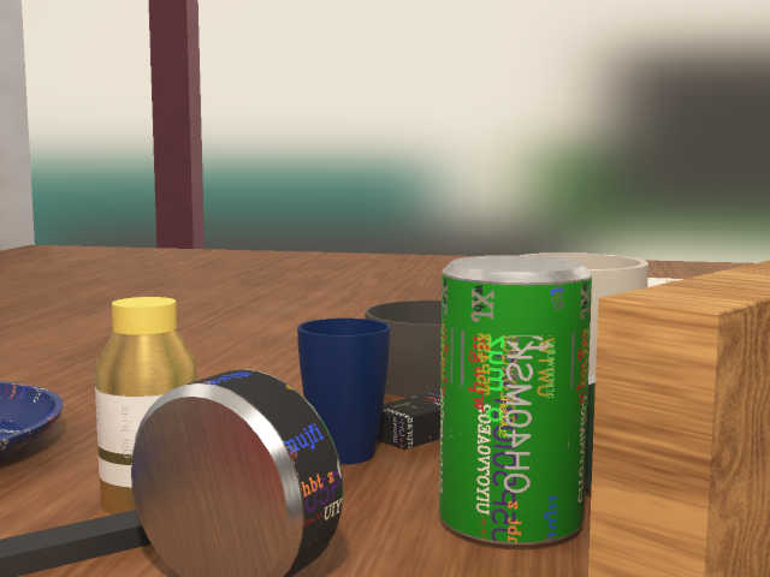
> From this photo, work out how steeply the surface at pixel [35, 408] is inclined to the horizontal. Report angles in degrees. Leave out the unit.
43
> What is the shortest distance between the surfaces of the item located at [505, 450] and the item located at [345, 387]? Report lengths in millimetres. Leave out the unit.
68
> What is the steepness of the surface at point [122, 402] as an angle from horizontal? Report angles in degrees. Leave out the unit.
90
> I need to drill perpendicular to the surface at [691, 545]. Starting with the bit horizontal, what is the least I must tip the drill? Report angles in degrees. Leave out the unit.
0
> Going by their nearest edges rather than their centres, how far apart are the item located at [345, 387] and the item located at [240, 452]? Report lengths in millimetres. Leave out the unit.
114
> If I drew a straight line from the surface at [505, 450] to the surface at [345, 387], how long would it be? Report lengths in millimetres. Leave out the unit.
129
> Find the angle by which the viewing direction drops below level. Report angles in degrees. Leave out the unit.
9
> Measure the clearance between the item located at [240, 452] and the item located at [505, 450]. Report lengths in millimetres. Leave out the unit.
68
